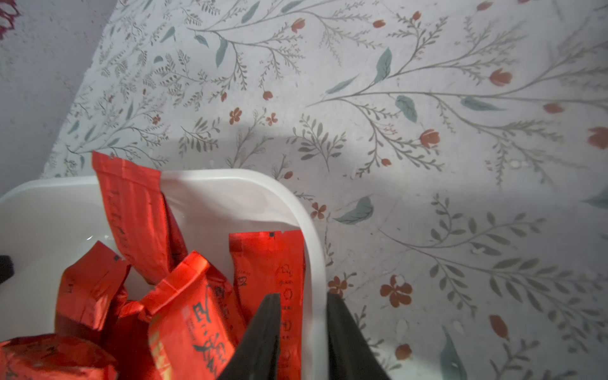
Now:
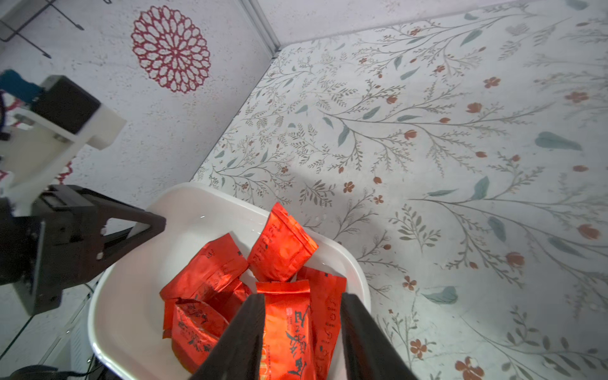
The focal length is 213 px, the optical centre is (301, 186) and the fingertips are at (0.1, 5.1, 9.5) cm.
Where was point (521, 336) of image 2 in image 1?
[446, 228]
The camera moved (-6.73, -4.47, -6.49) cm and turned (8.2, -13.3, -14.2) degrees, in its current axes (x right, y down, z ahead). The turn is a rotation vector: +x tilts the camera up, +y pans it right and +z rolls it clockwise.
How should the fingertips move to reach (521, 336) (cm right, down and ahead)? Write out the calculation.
Match in image 1: (446, 228)
Lens distortion: small
With the camera's turn undone = (446, 228) rotated by (-8.2, 13.3, 14.2) degrees = (521, 327)
Shift in y = 327 - 336 = -9 px, too small to triangulate
Estimated depth ≈ 16.3 cm
Right of the camera ≈ 16.9 cm
Down from the camera ≈ 10.8 cm
From the fingertips = (right, down, depth) - fingertips = (16.9, 10.8, 16.3) - (0.1, 5.1, 9.5) = (16.8, 5.7, 6.8) cm
Between the fingers? no
